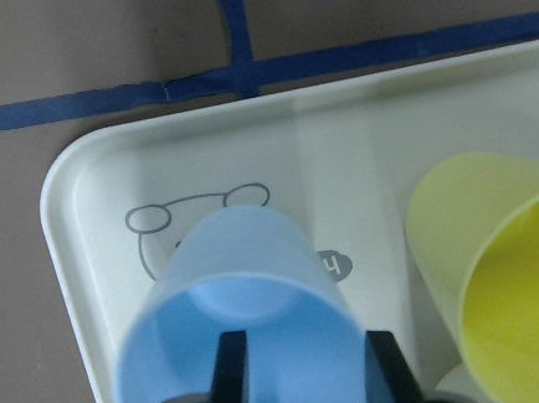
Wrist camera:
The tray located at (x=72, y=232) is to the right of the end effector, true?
no
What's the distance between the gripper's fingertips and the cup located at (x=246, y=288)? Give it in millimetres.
Approximately 78 mm.
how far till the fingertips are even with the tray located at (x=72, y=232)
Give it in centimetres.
7.3 cm.
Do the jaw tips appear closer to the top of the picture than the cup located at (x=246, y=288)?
No.
